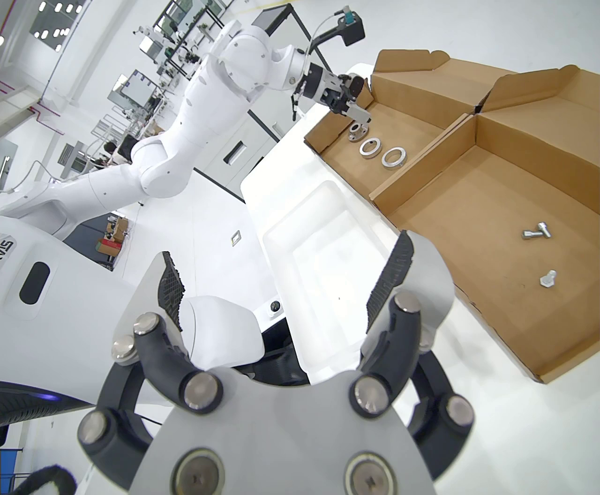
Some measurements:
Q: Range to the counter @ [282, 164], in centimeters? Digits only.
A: 77.6
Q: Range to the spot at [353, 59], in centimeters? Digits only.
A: 205.3
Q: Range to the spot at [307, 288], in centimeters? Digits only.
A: 49.7
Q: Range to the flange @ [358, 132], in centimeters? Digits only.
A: 57.7
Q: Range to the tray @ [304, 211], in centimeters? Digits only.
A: 51.1
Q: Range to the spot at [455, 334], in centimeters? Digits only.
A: 29.7
